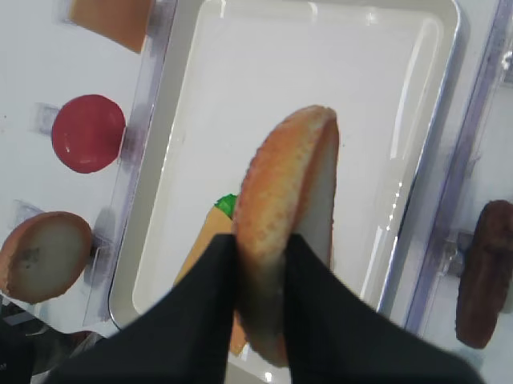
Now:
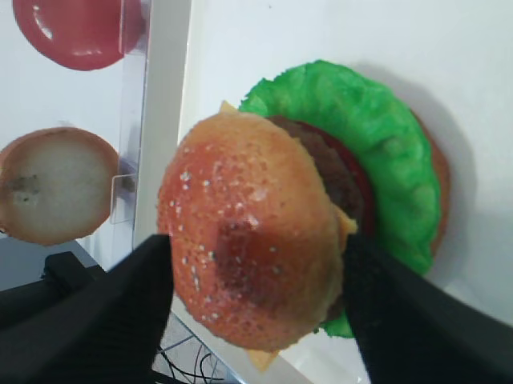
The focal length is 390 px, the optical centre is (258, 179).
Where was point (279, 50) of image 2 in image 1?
[231, 175]
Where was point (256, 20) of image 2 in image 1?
[217, 157]
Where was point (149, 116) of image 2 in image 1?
[134, 206]
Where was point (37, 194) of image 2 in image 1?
[36, 262]
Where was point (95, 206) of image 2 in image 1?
[71, 271]
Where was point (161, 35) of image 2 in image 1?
[149, 156]
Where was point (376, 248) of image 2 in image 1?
on the gripper
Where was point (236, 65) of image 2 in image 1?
[202, 179]
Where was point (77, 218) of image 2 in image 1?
[58, 281]
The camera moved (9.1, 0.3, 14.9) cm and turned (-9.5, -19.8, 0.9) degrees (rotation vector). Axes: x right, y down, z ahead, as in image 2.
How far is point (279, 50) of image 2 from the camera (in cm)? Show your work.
In image 1: (231, 175)
Lens distortion: small
Corrected for the turn = (231, 175) rotated by (9.5, 19.8, -0.9) degrees = (369, 107)
Shift in x = 369 − 279 = 90 px
Pixels from centre = 369 − 258 = 111 px
Depth = (focal length × move right − pixels from centre × move ahead) / shift = (390 × 9.1 − 111 × 14.9) / 90 = (3549 − 1653.9) / 90 = 1895.1 / 90 = 21.1 cm
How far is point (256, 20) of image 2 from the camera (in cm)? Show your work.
In image 1: (217, 157)
Lens distortion: small
Corrected for the turn = (217, 157) rotated by (9.5, 19.8, -0.9) degrees = (354, 88)
Shift in x = 354 − 256 = 98 px
Pixels from centre = 354 − 258 = 96 px
Depth = (focal length × move right − pixels from centre × move ahead) / shift = (390 × 9.1 − 96 × 14.9) / 98 = (3549 − 1430.4) / 98 = 2118.6 / 98 = 21.6 cm
